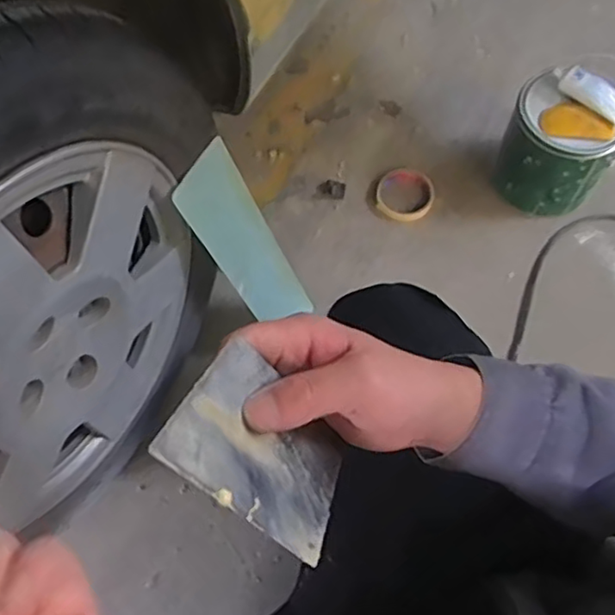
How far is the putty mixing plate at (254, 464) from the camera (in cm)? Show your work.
Opposite edges: (150, 443), (318, 561)
Actual size ≈ 10.4 cm
Apparent size = √((318 − 150)² + (561 − 443)²) = 205 px
Focal length ≈ 640 px
Depth = focal length × actual size ÷ apparent size = 640 × 10.4 ÷ 205 = 32.5 cm
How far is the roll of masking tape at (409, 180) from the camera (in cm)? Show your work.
Opposite edges: (373, 195), (434, 195)
Actual size ≈ 9.6 cm
Apparent size = 434 − 373 = 61 px
Depth = focal length × actual size ÷ apparent size = 640 × 9.6 ÷ 61 = 100.7 cm
